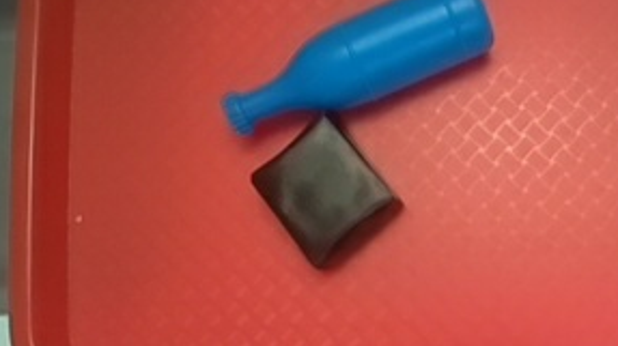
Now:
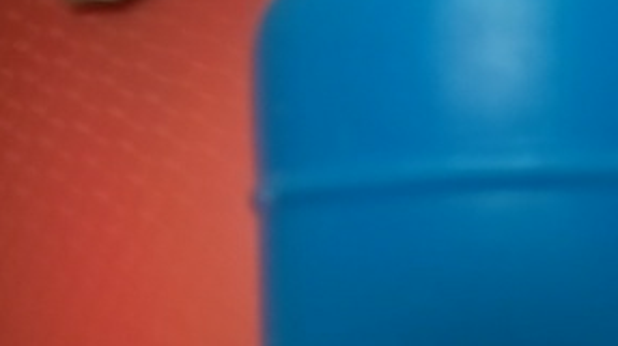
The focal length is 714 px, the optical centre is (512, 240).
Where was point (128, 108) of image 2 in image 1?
out of view
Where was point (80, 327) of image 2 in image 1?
[254, 61]
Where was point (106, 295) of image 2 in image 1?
[277, 46]
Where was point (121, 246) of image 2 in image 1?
[297, 18]
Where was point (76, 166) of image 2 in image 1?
out of view
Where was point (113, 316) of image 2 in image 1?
[277, 61]
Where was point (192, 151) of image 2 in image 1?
out of view
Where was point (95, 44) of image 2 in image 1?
out of view
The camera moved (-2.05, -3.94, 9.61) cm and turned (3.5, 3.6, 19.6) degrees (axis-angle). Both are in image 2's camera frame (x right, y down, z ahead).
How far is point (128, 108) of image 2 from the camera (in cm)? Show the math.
Same point in image 1: out of view, so can't triangulate
Depth ≈ 20.7 cm
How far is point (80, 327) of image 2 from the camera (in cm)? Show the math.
Same point in image 1: (254, 61)
Lens distortion: too large to triangulate
Depth ≈ 19.8 cm
